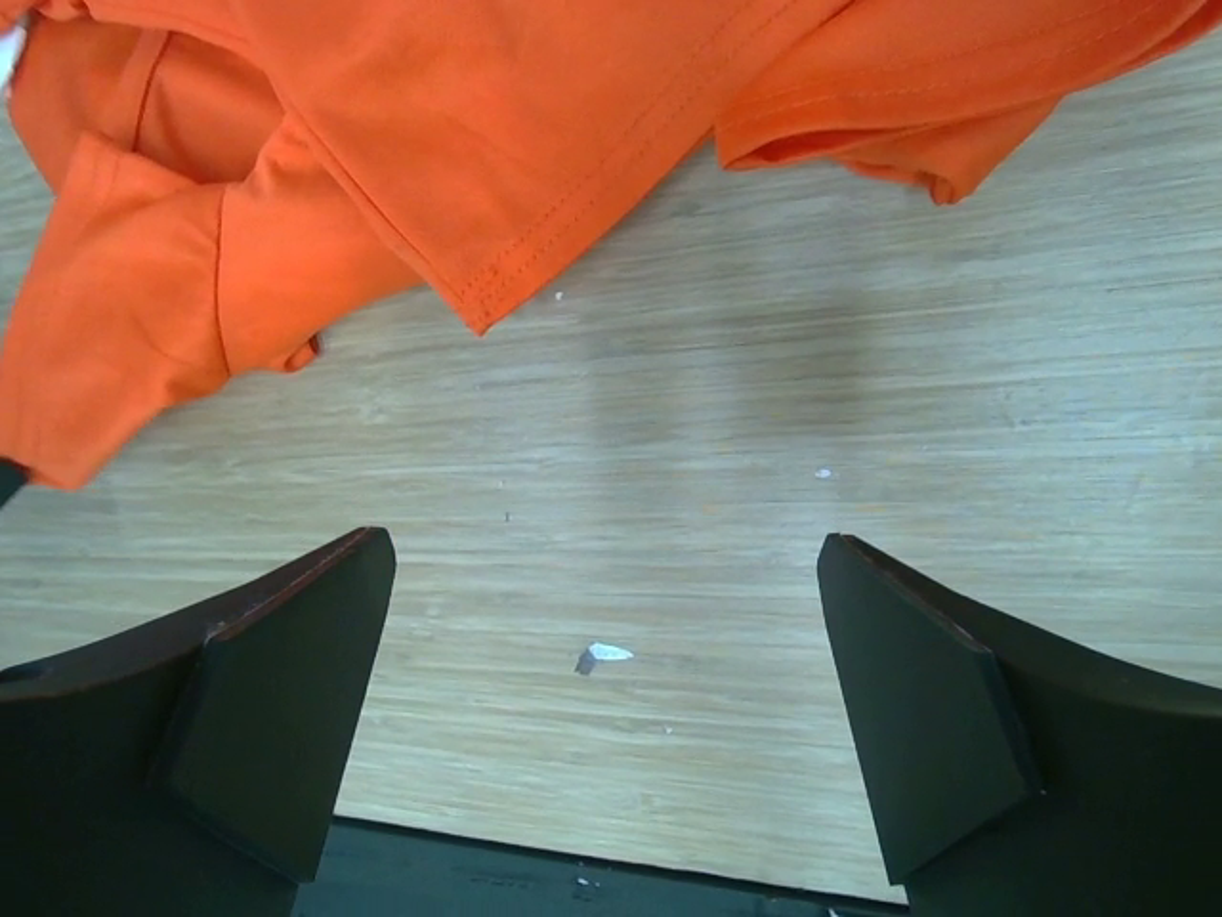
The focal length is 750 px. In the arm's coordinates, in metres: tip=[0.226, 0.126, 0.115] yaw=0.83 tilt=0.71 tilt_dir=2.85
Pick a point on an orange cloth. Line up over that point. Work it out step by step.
Orange cloth: pixel (264, 167)
Spot straight below the gripper: (714, 444)
Offset right in the picture ≈ -0.136 m
Offset up in the picture ≈ 0.085 m
Picture right, in the arm's axes = (cos(yaw), sin(yaw)) = (cos(0.83), sin(0.83)) = (0.675, 0.738)
Picture up, in the arm's axes = (-sin(yaw), cos(yaw)) = (-0.738, 0.675)
Move = offset right · picture right + offset up · picture up = -0.136 · (0.675, 0.738) + 0.085 · (-0.738, 0.675) = (-0.155, -0.043) m
Goal = tip + move = (0.226, 0.126) + (-0.155, -0.043) = (0.071, 0.083) m
Distance to move = √((-0.155)² + (-0.043)²) = 0.161 m
Lined up before the move (within 0.02 m)? 0.161 ≥ 0.02, so no
